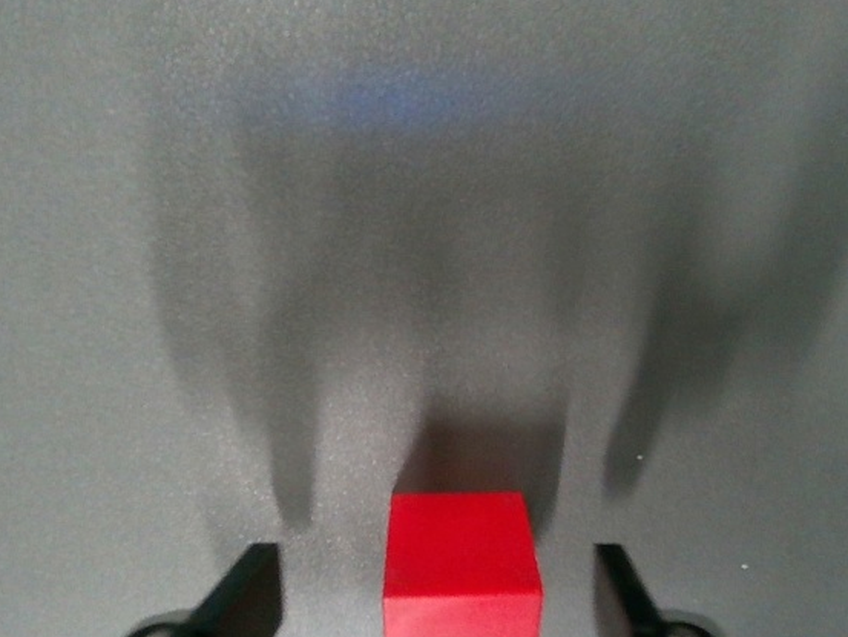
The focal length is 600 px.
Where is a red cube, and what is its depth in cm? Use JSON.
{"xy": [462, 597], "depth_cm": 12.7}
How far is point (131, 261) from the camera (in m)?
0.125
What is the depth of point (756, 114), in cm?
11.8
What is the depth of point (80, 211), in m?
0.119
